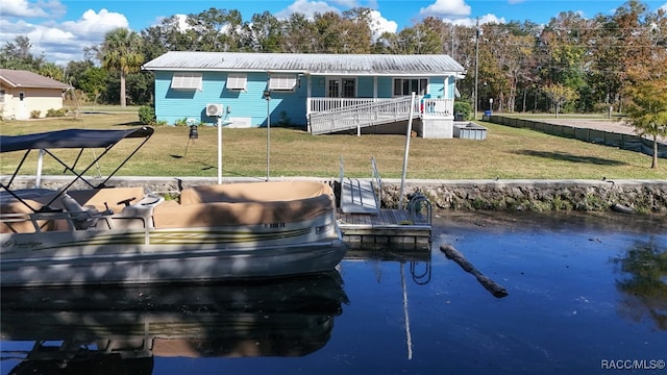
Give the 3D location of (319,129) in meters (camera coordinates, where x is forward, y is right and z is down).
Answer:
(26.39, -0.64, -2.61)

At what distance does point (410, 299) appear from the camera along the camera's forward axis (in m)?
8.48

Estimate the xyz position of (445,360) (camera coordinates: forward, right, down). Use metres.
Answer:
(6.48, 1.24, 1.93)

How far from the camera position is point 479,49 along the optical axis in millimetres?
61938

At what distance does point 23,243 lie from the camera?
839 cm

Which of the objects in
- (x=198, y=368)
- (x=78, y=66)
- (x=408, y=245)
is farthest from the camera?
(x=78, y=66)

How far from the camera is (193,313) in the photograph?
26.0 ft

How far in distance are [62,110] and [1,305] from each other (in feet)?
123

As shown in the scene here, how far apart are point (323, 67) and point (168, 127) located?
27.5 ft

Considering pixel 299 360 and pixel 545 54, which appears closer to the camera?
pixel 299 360

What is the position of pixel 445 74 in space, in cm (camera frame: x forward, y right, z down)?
(2803, 538, -543)

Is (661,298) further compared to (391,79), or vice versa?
(391,79)

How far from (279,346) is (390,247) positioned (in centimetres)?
454

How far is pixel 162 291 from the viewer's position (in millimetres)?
8641

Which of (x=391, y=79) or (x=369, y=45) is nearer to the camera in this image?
(x=391, y=79)

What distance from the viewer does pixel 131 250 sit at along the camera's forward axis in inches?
337

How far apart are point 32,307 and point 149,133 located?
3.40 m

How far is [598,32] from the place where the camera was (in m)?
65.2

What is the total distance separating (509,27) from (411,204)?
72.4 m

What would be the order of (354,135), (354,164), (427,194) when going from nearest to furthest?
(427,194)
(354,164)
(354,135)

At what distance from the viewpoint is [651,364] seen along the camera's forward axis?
6.46 m

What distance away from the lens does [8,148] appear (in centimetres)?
828

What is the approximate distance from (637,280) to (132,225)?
7.85 m
